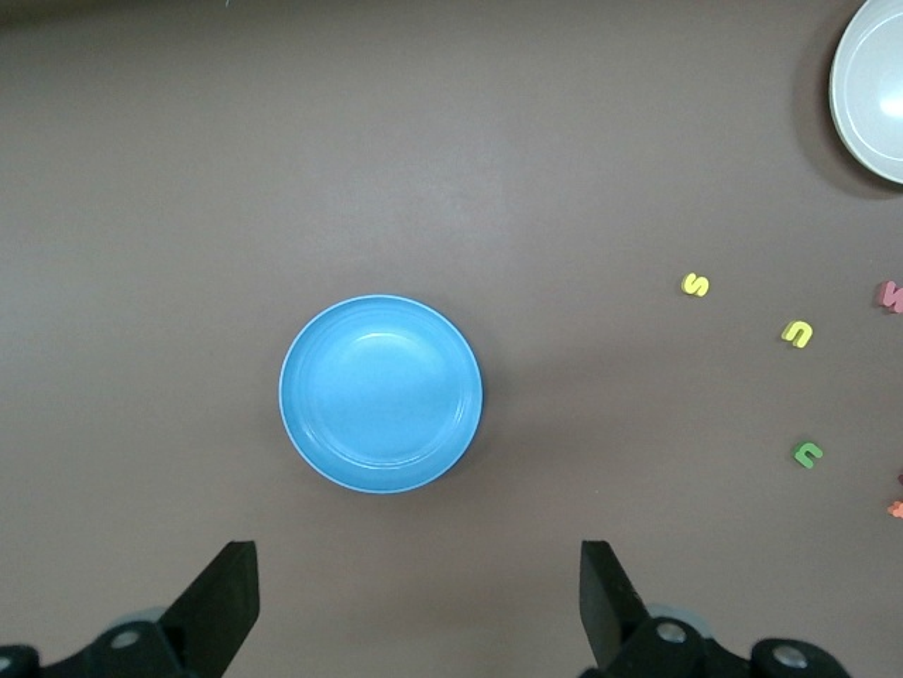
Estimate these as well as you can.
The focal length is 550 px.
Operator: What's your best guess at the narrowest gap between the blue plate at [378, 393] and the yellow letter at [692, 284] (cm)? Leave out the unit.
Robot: 21.9
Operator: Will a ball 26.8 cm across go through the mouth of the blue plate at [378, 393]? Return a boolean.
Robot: false
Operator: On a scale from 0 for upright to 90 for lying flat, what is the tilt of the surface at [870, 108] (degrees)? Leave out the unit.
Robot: 86
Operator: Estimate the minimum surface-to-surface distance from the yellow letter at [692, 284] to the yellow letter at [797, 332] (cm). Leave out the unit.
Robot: 9.2
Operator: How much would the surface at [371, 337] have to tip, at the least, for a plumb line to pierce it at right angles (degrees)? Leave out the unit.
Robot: 2
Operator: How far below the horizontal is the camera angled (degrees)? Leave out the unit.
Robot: 84
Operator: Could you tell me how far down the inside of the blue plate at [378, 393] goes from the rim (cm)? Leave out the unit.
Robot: 1.4
